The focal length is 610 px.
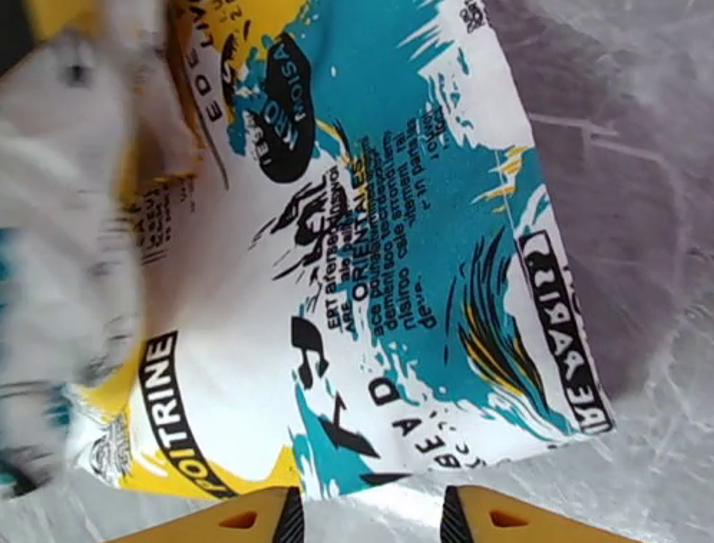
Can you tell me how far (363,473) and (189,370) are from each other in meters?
0.06

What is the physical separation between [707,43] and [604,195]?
49 mm

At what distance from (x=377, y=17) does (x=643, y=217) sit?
0.09 metres

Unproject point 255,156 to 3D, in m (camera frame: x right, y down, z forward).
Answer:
(-0.031, -0.035, 0.183)

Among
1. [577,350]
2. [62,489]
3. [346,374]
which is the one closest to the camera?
[577,350]

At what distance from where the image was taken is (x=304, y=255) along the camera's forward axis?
164 mm

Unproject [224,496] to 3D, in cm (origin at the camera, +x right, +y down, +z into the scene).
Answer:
(-4.3, 7.4, 18.3)

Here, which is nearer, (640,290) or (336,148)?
(640,290)

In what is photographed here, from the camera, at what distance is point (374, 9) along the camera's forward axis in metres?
0.16

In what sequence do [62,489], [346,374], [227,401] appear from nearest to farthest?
1. [346,374]
2. [227,401]
3. [62,489]

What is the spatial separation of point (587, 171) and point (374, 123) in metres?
0.06

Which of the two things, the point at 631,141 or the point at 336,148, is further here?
the point at 336,148

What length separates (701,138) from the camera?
5.07 inches

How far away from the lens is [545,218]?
12.4 centimetres

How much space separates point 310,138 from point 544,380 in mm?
94

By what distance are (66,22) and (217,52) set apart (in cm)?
9.5

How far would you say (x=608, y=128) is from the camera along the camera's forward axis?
0.14 metres

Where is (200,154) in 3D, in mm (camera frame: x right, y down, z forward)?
(-52, -38, 194)

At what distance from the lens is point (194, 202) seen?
195mm

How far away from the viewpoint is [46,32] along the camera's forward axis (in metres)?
0.09

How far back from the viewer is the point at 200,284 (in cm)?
18.5

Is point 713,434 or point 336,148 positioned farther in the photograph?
point 336,148

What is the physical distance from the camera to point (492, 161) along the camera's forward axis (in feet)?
0.44
